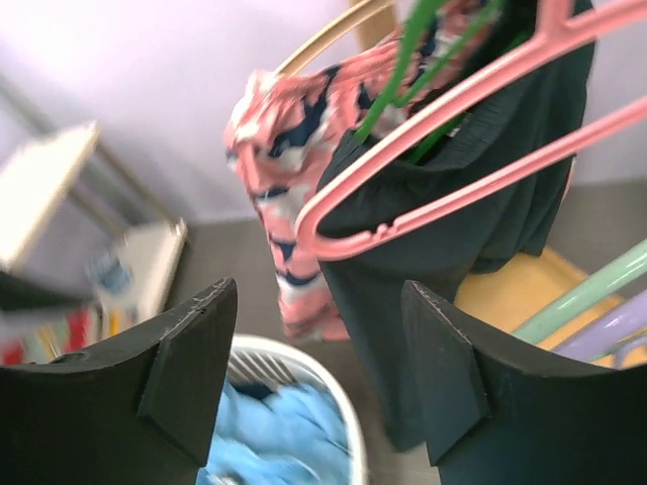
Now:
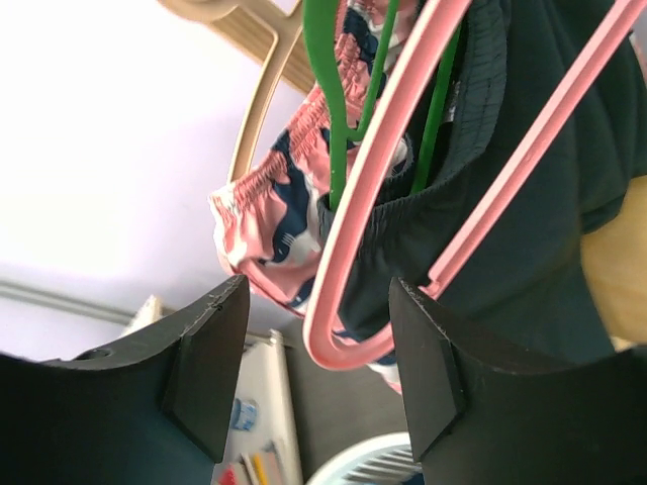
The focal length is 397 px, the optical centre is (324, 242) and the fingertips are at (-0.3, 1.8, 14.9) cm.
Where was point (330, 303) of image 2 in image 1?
[321, 210]
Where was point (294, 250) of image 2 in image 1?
[284, 156]
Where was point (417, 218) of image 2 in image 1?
[396, 184]
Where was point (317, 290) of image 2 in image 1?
[321, 197]
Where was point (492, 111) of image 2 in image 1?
[481, 146]
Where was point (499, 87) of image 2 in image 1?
[494, 134]
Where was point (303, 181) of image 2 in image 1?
[323, 110]
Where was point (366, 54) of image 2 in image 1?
[424, 51]
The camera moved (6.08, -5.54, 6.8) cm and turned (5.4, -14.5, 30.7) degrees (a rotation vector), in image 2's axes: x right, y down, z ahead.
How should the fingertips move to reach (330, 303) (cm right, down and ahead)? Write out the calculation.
Match in image 1: (321, 210)
Lens distortion: small
Corrected for the turn = (321, 210) rotated by (-5.4, 14.5, -30.7) degrees = (412, 225)
Shift in x = 412 - 330 = 82 px
Pixels from centre = 412 - 324 = 88 px
Depth = (focal length * move right - pixels from centre * move ahead) / shift = (397 * 6.08 - 88 * 6.8) / 82 = (2413.76 - 598.4) / 82 = 1815.36 / 82 = 22.1 cm
Right of the camera = (x - centre x) * depth / focal length = (330 - 324) * 22.1 / 397 = 0.3 cm
Down from the camera = (y - centre y) * depth / focal length = (303 - 242) * 22.1 / 397 = 3.4 cm
From the fingertips = (right, down, depth) - fingertips = (0.3, 3.4, 22.1) - (-0.3, 1.8, 14.9) = (0.6, 1.6, 7.2) cm
Between the fingers? no
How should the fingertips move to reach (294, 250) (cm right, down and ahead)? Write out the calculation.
Match in image 1: (284, 156)
Lens distortion: small
Corrected for the turn = (284, 156) rotated by (-5.4, 14.5, -30.7) degrees = (352, 199)
Shift in x = 352 - 294 = 58 px
Pixels from centre = 352 - 324 = 28 px
Depth = (focal length * move right - pixels from centre * move ahead) / shift = (397 * 6.08 - 28 * 6.8) / 58 = (2413.76 - 190.4) / 58 = 2223.36 / 58 = 38.3 cm
Right of the camera = (x - centre x) * depth / focal length = (294 - 324) * 38.3 / 397 = -2.9 cm
Down from the camera = (y - centre y) * depth / focal length = (250 - 242) * 38.3 / 397 = 0.8 cm
From the fingertips = (right, down, depth) - fingertips = (-2.9, 0.8, 38.3) - (-0.3, 1.8, 14.9) = (-2.6, -1.0, 23.4) cm
Between the fingers? no
